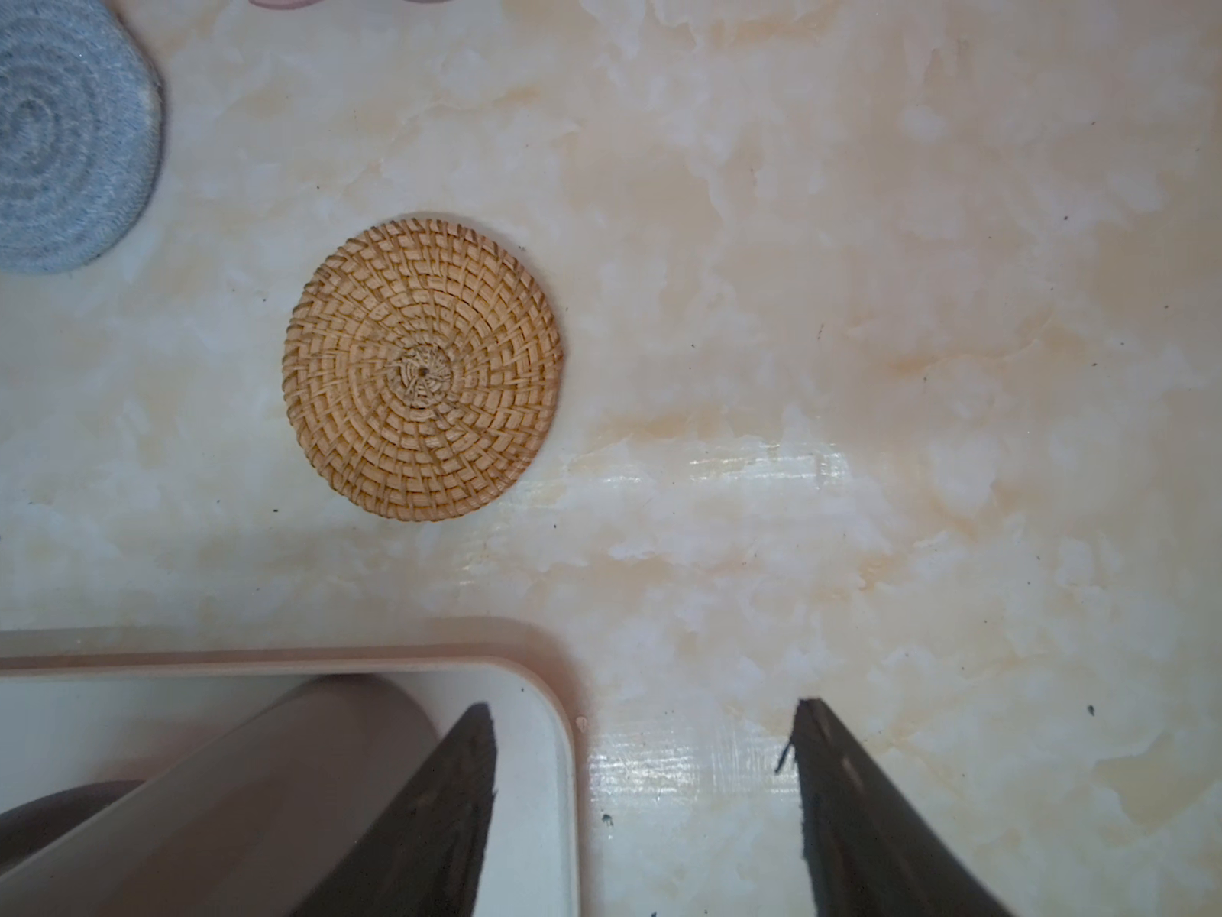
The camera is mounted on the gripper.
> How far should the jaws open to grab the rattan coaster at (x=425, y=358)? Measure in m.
around 0.107 meters
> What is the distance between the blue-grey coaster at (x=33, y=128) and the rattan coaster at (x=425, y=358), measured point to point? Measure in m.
around 0.177 meters
